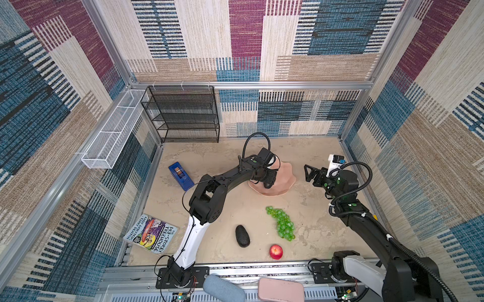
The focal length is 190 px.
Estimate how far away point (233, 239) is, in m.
0.827
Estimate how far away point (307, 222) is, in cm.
89.1
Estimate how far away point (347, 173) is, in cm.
65.4
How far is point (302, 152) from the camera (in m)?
1.165
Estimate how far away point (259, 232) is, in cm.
86.2
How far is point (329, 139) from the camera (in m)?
1.239
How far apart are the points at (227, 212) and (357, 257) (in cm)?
54.6
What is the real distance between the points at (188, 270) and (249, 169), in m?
0.406
